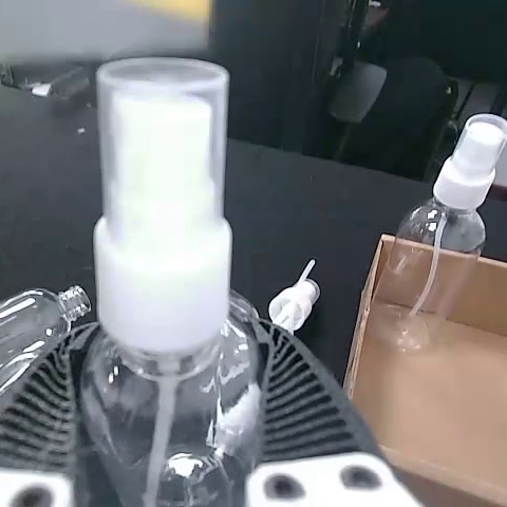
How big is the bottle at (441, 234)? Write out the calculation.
Actual span: about 13.5 cm
Opposite edges: (392, 345), (495, 116)
Span in the image = sqrt((495 - 392)^2 + (345 - 116)^2) = 251 px
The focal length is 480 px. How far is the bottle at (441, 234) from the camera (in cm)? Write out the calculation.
Depth = focal length * actual span / span in the image = 480 * 13.5 / 251 = 25.8 cm
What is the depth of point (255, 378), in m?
0.103
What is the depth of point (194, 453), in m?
0.100
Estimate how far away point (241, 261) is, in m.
0.332
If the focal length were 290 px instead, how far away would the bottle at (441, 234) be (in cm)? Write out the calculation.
Depth = focal length * actual span / span in the image = 290 * 13.5 / 251 = 15.6 cm
